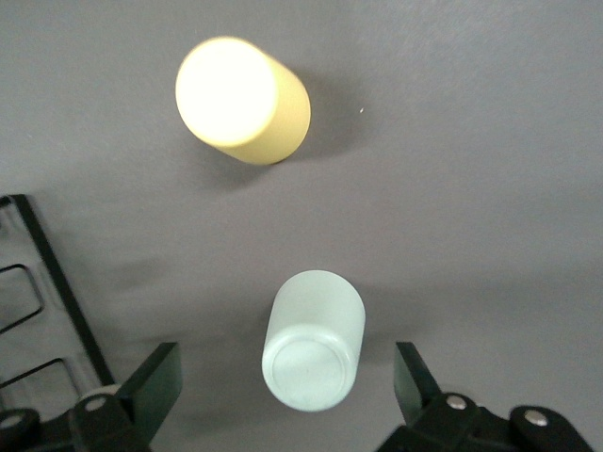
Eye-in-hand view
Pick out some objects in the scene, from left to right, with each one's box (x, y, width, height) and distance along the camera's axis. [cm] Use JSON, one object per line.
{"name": "black wire rack", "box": [0, 195, 115, 226], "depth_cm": 32.0}
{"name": "yellow cup", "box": [175, 37, 136, 128], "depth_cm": 19.2}
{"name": "white plastic cup", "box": [262, 270, 104, 142], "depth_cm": 20.8}

